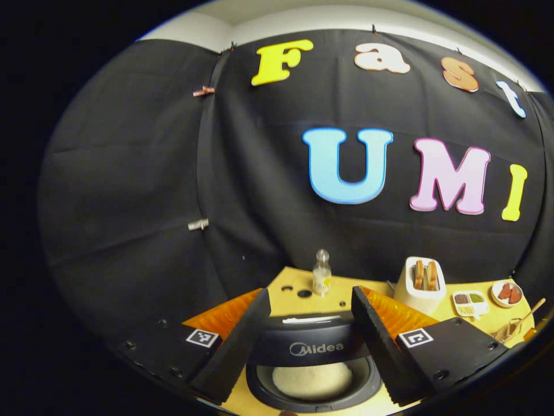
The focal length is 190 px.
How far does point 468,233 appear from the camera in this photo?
401mm

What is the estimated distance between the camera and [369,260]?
0.606 meters

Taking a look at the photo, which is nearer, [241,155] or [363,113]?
[363,113]

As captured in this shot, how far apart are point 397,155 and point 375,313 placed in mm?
612

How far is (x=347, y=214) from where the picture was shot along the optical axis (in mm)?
614

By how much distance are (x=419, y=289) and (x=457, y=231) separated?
34.8cm

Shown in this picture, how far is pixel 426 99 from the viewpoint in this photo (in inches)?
15.74

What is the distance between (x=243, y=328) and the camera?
8.5 cm

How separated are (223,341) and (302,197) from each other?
0.632 meters

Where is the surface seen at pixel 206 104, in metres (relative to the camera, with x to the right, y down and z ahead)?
(-0.380, -0.575, 0.743)

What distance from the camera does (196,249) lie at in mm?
799

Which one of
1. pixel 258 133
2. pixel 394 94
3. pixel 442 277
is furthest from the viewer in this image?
pixel 258 133

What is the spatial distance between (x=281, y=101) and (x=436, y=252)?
3.016 feet

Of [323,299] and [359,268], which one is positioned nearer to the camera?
[323,299]

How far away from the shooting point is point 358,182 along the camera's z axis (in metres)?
0.580

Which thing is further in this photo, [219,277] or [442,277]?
[219,277]

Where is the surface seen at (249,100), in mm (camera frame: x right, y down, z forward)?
(-148, -539, 695)

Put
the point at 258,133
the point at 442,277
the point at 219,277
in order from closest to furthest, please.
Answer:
the point at 442,277, the point at 258,133, the point at 219,277

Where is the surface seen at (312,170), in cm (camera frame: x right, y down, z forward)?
(12.4, -15.2, 63.8)

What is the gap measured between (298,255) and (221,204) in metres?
0.420

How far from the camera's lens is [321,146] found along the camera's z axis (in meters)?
0.612

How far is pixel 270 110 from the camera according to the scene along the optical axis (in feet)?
2.188

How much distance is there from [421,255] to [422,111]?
62.7 cm
